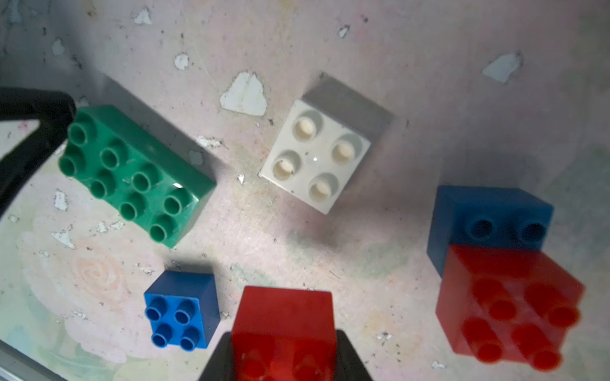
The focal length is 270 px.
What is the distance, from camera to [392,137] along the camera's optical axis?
0.396 feet

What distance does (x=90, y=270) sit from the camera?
0.521ft

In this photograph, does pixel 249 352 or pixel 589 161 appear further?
pixel 589 161

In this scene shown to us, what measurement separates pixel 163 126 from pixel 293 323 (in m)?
0.103

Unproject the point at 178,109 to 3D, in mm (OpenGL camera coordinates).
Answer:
(-61, 36, -123)

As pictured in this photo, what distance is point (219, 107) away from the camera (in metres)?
0.122

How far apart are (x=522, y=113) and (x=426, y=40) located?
46 millimetres

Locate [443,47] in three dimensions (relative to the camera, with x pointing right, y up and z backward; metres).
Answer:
(0.052, 0.051, -0.109)

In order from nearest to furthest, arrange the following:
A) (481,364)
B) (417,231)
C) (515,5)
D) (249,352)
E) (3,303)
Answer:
(249,352) < (515,5) < (417,231) < (481,364) < (3,303)

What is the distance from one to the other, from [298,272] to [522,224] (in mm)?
94

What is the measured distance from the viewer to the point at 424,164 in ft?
0.405

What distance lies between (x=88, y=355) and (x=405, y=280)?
22.3cm

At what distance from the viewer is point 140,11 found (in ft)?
0.365

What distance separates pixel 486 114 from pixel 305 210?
83 millimetres

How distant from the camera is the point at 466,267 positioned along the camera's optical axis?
0.330 feet

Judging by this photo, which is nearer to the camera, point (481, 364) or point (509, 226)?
point (509, 226)

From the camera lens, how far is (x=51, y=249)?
15.7 cm

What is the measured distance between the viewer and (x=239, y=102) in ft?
0.395

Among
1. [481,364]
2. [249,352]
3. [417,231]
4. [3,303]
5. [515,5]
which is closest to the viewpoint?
[249,352]

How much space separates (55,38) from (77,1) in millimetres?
21

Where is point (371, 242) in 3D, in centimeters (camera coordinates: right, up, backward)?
(3.2, -2.4, -13.7)

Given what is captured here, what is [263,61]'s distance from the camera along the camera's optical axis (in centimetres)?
11.4

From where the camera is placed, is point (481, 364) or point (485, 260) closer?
point (485, 260)
